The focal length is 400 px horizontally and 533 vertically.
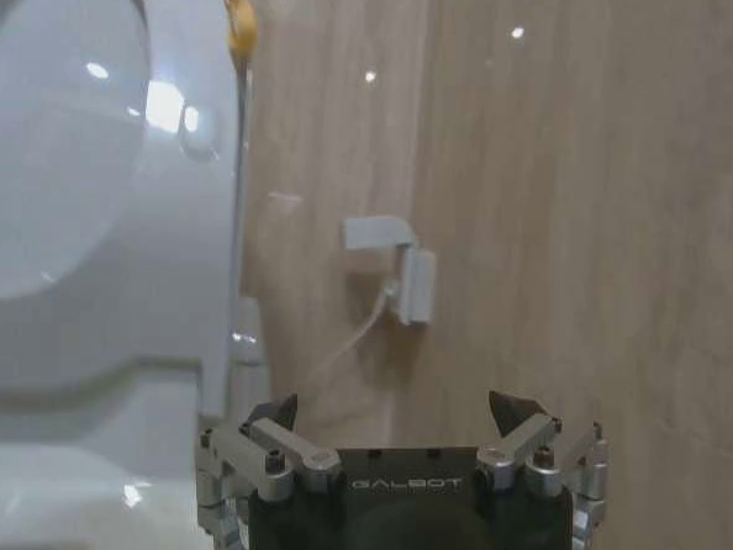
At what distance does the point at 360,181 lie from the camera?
76.0 centimetres

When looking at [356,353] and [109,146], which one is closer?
[109,146]

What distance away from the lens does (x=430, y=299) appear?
2.252ft

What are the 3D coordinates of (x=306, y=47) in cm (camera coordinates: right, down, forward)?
(-10.7, -30.9, 72.9)

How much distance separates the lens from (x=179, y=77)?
398 millimetres

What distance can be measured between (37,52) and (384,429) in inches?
25.43

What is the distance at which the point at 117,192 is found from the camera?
0.411 m

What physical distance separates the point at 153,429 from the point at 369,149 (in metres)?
0.518

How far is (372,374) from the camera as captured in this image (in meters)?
0.765

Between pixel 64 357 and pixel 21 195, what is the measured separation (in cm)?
13.5

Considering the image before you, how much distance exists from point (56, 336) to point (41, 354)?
0.019 metres

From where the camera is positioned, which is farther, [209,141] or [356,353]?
[356,353]

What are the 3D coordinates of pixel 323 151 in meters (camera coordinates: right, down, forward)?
(-0.077, -0.172, 0.740)

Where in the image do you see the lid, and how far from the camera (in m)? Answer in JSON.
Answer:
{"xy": [56, 167], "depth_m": 0.416}

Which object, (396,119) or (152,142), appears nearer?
(152,142)

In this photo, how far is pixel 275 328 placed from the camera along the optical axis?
2.395 ft

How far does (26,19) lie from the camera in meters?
0.433

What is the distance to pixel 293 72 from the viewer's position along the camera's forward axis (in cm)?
72.4
